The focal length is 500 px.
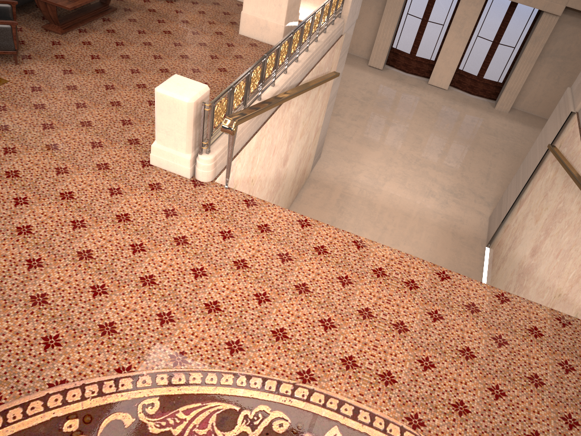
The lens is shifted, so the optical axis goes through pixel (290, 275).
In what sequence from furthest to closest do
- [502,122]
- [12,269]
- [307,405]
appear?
[502,122], [12,269], [307,405]

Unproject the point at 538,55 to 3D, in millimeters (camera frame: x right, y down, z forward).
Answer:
(6737, -5969, 13567)

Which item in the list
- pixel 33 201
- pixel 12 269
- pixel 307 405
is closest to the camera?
pixel 307 405

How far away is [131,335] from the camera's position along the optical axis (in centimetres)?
358

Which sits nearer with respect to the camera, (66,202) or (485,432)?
(485,432)

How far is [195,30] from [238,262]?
487cm

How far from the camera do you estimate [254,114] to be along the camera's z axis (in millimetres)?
4767

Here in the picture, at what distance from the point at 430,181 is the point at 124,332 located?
9324 millimetres

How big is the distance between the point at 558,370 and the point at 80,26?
7.13 meters

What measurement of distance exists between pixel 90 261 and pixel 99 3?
5225 mm

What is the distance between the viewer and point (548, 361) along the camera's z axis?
4154 mm

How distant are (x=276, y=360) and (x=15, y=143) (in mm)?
3399

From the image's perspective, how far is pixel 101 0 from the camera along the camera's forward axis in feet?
24.1

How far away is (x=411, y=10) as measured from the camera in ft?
47.0

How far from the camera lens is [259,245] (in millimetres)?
4479

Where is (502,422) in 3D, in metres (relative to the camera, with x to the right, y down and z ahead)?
(1.55, 1.07, 3.65)

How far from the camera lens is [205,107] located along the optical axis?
14.8ft

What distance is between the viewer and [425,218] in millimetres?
10370

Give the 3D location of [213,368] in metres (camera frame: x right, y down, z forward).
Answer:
(-0.55, 0.66, 3.52)

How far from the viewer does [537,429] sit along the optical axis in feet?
12.0

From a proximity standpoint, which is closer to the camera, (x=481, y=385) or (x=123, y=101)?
(x=481, y=385)

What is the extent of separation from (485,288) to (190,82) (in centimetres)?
335

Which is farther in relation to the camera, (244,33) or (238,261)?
(244,33)
